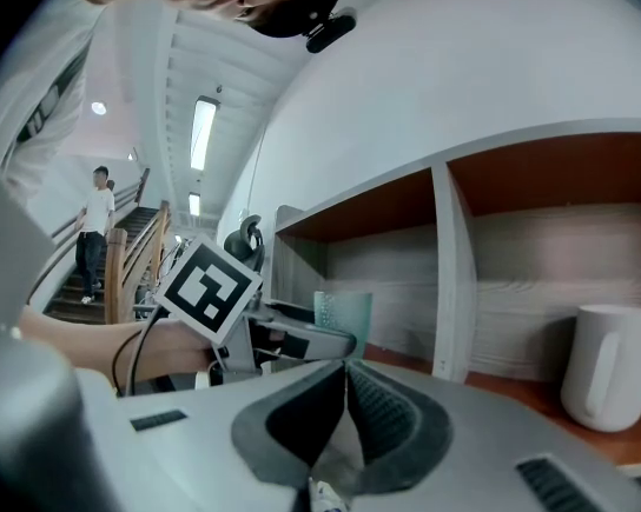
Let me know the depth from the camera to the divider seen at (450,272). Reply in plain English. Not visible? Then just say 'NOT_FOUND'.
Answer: 3.6 inches.
